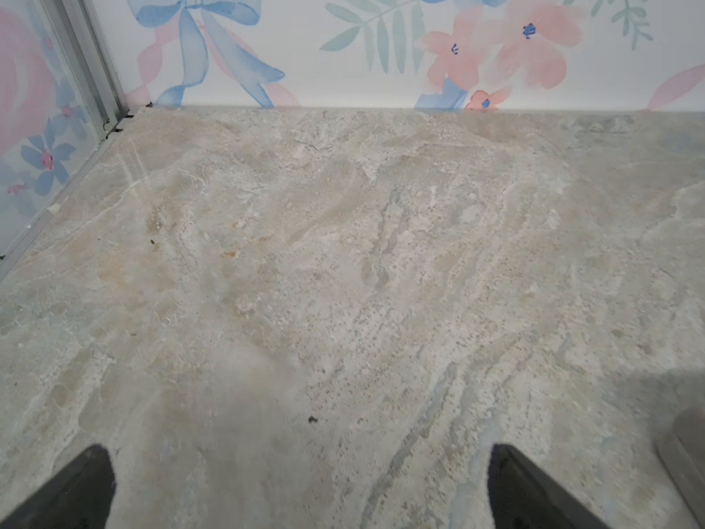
Find the distance between the surface at (358, 314) and the camera. Say it as you would aloud. two hundred forty millimetres
Depth-wise, which is further back, the surface at (243, 207) or the surface at (378, 123)? the surface at (378, 123)
depth of the surface at (18, 207)
Say it as you would aloud. three hundred seventeen millimetres
For this image, determine the depth of the surface at (590, 152). Say it as you would aloud. three hundred fifty-nine millimetres
Give the depth of the surface at (106, 47) relative to the camera. Say it as you would aloud. three hundred seventy-eight millimetres
If I'm looking through this camera, how far away is the surface at (331, 223)? Say it as you would aloud. two hundred ninety millimetres
distance from the surface at (378, 123) to the surface at (331, 223)? Say it as you would aloud. one hundred forty-four millimetres
Roughly how far is the surface at (18, 207) from the surface at (590, 152) in the actual scene? Say it as you would aloud. five hundred nine millimetres
